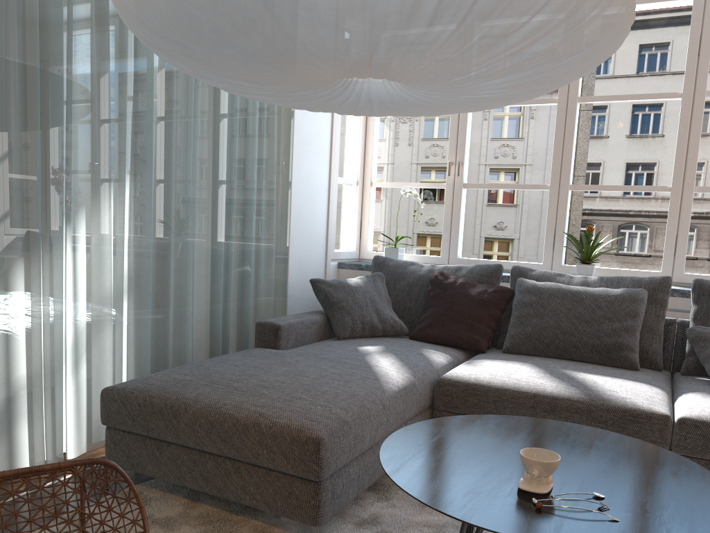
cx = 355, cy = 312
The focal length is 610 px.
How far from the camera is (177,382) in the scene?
91.3 inches

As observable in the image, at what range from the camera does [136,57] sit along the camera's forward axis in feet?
8.27

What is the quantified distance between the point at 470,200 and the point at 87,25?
6094cm

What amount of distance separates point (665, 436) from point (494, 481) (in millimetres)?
1247

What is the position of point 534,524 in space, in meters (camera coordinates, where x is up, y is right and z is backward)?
(-0.42, 0.36, -1.22)

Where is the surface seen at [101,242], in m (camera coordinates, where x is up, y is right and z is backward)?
(0.28, -1.02, -2.46)

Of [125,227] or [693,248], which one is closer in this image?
[125,227]

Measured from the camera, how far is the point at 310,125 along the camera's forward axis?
3.77m

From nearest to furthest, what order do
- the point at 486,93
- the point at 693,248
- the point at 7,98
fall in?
the point at 486,93, the point at 7,98, the point at 693,248

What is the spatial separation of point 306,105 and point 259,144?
1.29 m

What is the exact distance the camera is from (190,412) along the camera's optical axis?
211 centimetres

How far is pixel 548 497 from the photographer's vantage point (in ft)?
4.44

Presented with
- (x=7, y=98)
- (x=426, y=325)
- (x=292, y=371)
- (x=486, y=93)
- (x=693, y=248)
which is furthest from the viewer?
(x=693, y=248)

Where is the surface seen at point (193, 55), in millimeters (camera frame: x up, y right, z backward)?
(701, -441, -1672)

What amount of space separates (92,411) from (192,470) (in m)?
0.65

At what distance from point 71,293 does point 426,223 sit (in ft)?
205

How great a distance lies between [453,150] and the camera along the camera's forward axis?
4144 mm

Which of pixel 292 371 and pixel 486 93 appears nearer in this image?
pixel 486 93

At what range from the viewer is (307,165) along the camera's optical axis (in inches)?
149

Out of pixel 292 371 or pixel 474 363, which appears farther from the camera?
pixel 474 363

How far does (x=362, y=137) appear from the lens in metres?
4.38

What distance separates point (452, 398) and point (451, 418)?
0.82 metres

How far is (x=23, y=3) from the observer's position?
2077 mm
